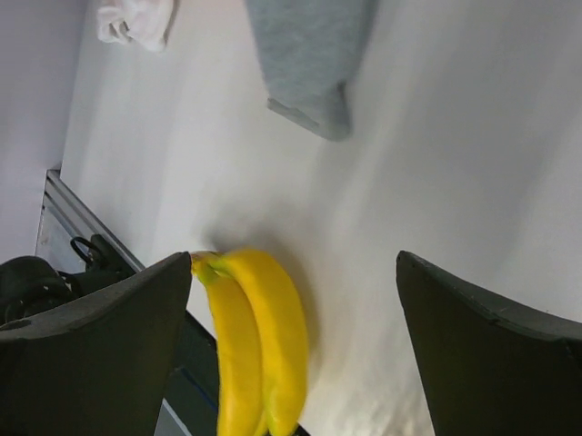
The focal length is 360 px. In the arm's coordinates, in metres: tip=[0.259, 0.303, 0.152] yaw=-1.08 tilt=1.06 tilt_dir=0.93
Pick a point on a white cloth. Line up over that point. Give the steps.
White cloth: at (124, 20)
Spot straight below the gripper: (407, 246)
Offset right in the picture ~ -0.326 m
Offset up in the picture ~ 0.266 m
Picture right, in the arm's axes = (cos(yaw), sin(yaw)) = (cos(-1.08), sin(-1.08)) = (0.471, -0.882)
Picture up, in the arm's axes = (-sin(yaw), cos(yaw)) = (0.882, 0.471)
Move = offset right * picture right + offset up * picture up = -0.326 * (0.471, -0.882) + 0.266 * (0.882, 0.471) = (0.081, 0.413) m
New position = tip + move = (0.259, 0.303) + (0.081, 0.413) = (0.340, 0.716) m
Distance to move = sqrt(0.081**2 + 0.413**2) = 0.421 m
Lined up to begin with (within 0.02 m)? 0.421 >= 0.02, so no
